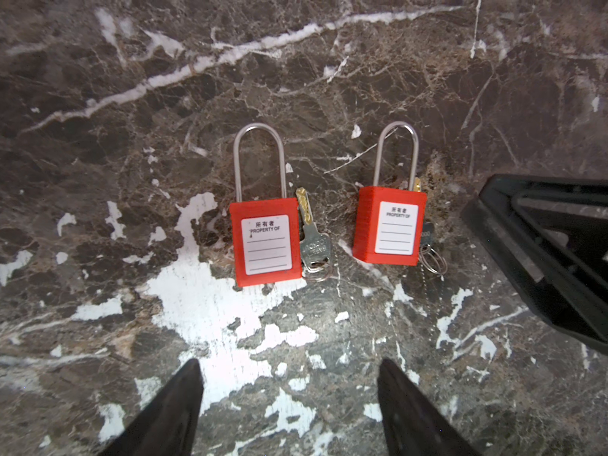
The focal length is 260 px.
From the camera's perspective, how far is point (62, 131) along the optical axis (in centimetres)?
12.8

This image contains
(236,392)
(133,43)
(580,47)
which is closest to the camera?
(133,43)

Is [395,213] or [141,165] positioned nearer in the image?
[141,165]

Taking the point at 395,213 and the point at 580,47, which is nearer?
the point at 395,213

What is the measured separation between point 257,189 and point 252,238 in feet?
0.110

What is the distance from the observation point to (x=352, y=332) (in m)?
0.189

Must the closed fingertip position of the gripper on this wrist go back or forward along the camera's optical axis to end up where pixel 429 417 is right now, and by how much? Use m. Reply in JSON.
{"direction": "back", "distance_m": 0.026}

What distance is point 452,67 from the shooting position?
189 mm

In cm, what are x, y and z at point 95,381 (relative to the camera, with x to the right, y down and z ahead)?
(-12.5, 8.6, 14.5)

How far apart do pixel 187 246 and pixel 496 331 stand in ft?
0.837

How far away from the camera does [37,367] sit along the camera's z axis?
0.135 meters

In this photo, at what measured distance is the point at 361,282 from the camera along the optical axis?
0.187 m

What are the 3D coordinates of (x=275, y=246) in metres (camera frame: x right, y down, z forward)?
(-0.017, 0.010, 0.146)

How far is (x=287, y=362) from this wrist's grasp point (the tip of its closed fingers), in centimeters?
9.2

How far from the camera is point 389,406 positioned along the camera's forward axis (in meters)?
0.086

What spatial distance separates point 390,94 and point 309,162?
0.236ft

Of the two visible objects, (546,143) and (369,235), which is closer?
(369,235)

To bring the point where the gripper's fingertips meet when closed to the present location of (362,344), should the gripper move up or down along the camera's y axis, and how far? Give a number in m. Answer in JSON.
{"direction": "down", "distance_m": 0.030}

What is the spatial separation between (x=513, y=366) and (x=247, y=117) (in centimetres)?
29.4

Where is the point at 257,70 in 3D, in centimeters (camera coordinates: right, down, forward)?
(-2.9, -8.9, 15.2)

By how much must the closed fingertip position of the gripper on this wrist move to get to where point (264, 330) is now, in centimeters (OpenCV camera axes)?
(-2.0, 1.4, 7.7)

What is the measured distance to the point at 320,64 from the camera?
0.163 meters

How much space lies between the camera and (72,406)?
143 millimetres

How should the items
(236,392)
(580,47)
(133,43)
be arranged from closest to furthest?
(133,43), (236,392), (580,47)

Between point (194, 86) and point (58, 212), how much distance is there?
0.100m

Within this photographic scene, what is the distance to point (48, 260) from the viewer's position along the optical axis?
0.432ft

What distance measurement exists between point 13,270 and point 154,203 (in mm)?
80
